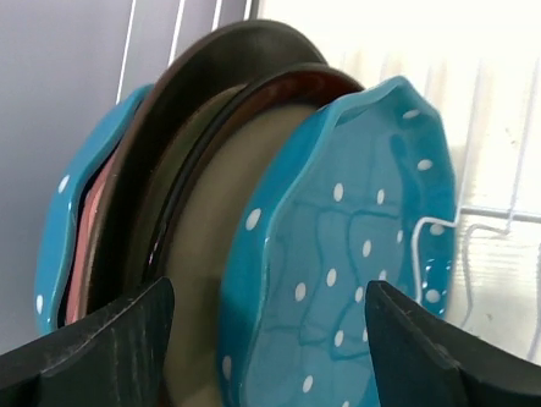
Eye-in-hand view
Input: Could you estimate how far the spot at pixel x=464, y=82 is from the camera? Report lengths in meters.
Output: 0.31
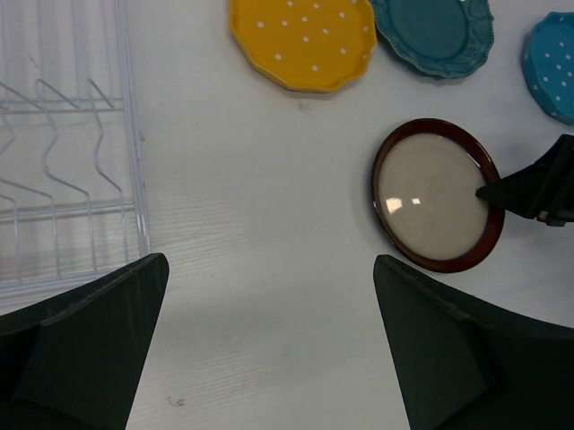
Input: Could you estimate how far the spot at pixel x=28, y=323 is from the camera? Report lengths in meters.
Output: 0.07
